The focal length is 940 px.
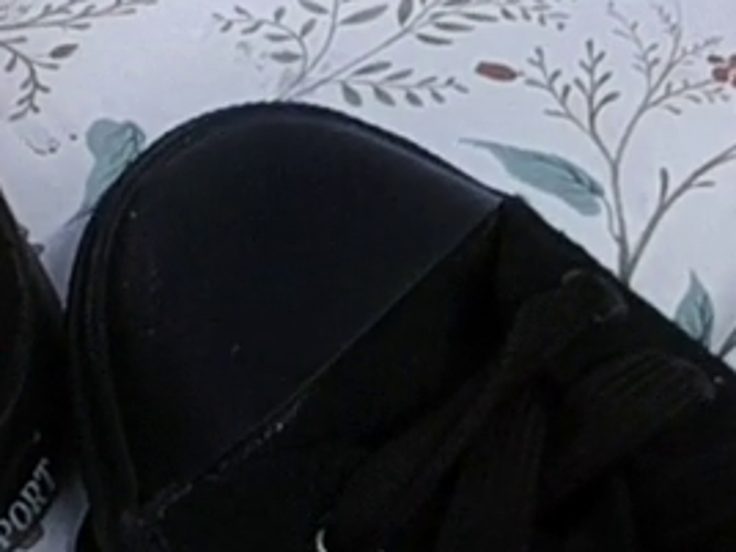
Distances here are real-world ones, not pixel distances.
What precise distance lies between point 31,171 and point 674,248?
0.435ft

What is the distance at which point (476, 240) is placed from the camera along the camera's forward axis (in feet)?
0.414

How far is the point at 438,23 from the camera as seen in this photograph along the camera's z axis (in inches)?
8.63

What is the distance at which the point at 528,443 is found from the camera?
104 millimetres

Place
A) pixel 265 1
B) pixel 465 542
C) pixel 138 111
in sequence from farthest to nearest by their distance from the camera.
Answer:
pixel 265 1, pixel 138 111, pixel 465 542

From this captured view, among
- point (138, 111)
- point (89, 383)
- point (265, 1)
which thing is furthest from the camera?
point (265, 1)

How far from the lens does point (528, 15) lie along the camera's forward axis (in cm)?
22.4

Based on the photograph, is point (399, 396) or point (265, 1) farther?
point (265, 1)

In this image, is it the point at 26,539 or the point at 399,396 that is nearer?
the point at 399,396

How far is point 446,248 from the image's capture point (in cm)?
12.6

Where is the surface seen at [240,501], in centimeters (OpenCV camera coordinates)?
(-1.6, 2.7, 11.0)

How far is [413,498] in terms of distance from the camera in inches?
4.06

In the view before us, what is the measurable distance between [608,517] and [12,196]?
0.448 ft

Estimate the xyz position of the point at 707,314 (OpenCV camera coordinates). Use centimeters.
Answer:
(6.6, 0.7, 17.5)

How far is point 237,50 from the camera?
0.687ft

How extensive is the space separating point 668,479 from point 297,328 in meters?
0.050

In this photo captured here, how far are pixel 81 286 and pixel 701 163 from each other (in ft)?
0.447

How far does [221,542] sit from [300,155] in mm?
57

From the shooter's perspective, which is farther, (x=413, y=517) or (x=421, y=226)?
(x=421, y=226)

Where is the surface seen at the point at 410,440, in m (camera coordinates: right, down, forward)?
(0.005, 0.019, 0.108)

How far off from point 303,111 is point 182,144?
20 mm

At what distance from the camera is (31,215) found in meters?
0.179

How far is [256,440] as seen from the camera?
0.112 m
